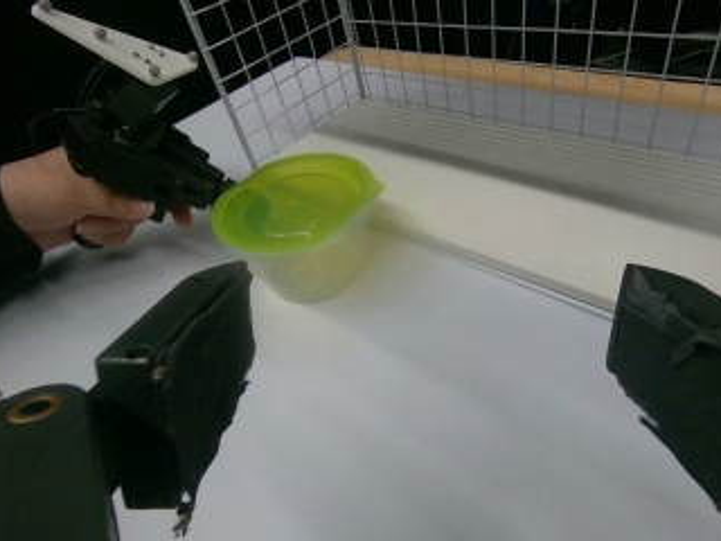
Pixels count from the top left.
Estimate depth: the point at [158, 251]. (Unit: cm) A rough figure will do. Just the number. 41
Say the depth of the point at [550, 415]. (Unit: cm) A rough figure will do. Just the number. 23
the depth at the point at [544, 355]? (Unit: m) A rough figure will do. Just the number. 0.26
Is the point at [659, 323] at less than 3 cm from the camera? No
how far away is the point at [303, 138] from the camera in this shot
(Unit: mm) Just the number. 481
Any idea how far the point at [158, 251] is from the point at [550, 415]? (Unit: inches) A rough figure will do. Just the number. 13
